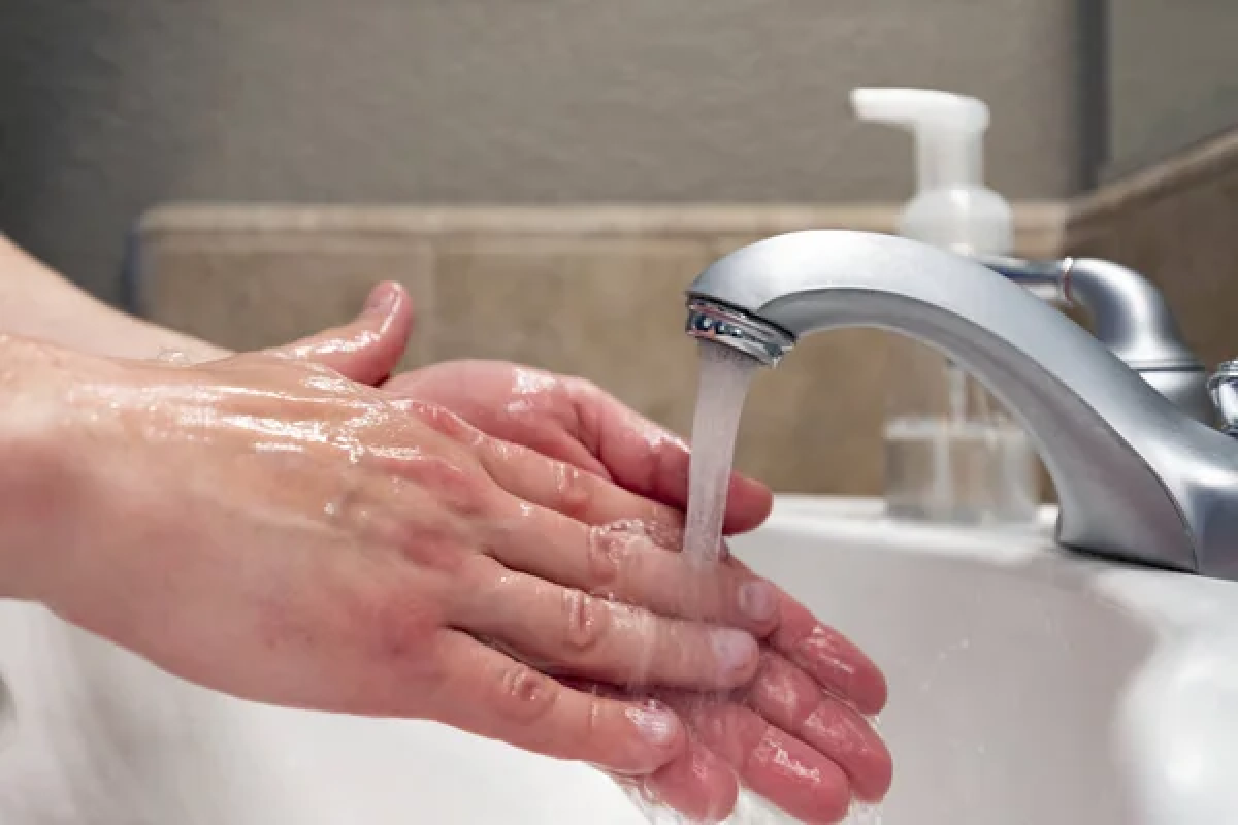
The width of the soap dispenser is 2.2 inches.
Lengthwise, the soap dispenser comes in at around 6.5 inches.
